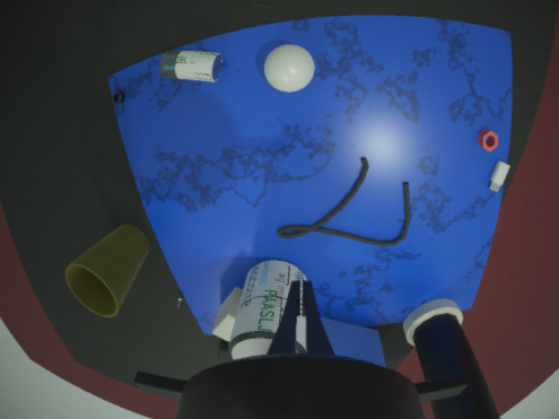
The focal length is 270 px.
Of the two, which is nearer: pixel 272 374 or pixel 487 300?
pixel 272 374

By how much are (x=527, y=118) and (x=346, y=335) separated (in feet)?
1.157

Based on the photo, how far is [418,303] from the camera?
320mm

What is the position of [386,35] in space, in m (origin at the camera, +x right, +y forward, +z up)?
(0.089, 0.193, 0.155)

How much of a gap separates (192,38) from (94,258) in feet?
0.755

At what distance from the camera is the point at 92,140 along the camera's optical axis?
0.264 metres

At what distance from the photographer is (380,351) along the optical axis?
313 mm

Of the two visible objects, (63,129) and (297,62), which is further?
(63,129)

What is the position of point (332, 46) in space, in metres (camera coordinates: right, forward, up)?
(0.042, 0.204, 0.141)

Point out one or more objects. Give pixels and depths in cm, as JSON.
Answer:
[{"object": "cup", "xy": [111, 267], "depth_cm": 23.8}, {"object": "can", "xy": [264, 308], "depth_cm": 23.5}, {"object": "ball", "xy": [289, 68], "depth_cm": 18.2}, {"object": "battery", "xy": [191, 64], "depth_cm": 19.8}, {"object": "nut", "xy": [490, 142], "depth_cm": 21.6}, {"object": "plug", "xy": [498, 175], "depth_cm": 22.3}]

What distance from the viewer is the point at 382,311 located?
1.084ft

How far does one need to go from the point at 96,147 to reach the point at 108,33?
13.0cm

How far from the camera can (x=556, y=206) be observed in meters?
1.086

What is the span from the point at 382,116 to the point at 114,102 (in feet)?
0.868

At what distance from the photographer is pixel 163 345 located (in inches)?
16.58

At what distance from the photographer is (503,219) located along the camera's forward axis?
1184 mm

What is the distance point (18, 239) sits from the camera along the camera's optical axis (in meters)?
0.357
